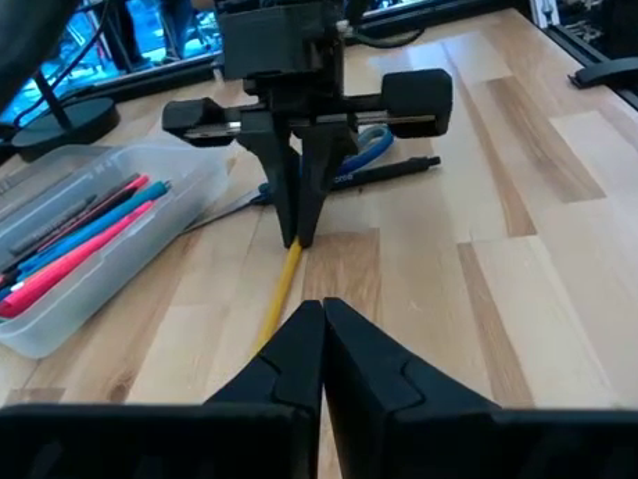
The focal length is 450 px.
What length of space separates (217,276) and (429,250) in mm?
136

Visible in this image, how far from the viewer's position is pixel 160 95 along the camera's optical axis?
0.705 metres

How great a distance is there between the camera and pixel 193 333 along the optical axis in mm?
256

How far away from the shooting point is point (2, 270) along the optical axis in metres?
0.332

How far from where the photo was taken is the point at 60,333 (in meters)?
0.264

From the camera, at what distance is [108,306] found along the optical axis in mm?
293

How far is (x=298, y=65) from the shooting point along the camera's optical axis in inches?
9.52

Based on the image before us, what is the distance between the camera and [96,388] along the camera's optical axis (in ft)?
0.780

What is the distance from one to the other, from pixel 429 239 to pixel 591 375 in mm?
114

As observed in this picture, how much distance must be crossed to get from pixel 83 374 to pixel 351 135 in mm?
215

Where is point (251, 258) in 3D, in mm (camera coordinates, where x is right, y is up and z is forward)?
(-46, -13, 302)

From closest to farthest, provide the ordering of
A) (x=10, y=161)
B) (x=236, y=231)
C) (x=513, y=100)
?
(x=236, y=231) < (x=513, y=100) < (x=10, y=161)

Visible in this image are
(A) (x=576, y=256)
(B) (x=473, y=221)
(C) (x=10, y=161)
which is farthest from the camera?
(C) (x=10, y=161)

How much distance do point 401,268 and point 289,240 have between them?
79mm

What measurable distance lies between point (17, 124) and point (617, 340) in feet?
2.595

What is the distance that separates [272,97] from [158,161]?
174 mm

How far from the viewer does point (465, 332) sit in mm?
219

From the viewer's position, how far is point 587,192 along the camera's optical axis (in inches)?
11.05

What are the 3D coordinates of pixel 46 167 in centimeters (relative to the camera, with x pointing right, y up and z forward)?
(-31.2, 8.3, 48.9)

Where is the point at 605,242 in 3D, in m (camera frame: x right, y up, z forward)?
(0.149, -0.001, 0.246)

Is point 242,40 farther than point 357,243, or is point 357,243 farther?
point 357,243

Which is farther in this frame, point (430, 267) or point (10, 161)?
point (10, 161)

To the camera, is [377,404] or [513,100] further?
[513,100]
